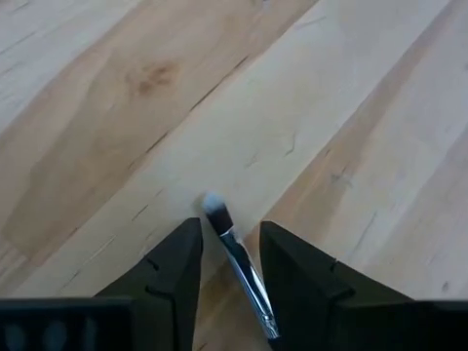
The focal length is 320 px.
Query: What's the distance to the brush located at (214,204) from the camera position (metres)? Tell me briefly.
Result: Roughly 0.101 m from the viewpoint.
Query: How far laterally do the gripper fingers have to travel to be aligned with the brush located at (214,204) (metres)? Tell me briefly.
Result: Approximately 0.006 m to the left.
